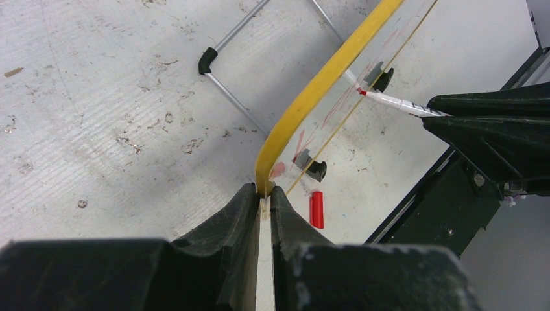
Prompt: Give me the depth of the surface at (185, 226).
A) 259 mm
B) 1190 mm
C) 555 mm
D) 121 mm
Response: A

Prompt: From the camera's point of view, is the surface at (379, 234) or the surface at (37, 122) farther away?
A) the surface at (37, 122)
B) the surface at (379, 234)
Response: B

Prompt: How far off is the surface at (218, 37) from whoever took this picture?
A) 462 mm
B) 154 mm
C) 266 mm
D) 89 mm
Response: C

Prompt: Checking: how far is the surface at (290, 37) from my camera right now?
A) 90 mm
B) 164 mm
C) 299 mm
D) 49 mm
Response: C

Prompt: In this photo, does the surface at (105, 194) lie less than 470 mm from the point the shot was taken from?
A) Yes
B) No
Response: A

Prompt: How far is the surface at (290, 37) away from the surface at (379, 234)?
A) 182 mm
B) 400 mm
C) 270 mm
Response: C

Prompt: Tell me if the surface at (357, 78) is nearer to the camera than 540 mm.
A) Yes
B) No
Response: A

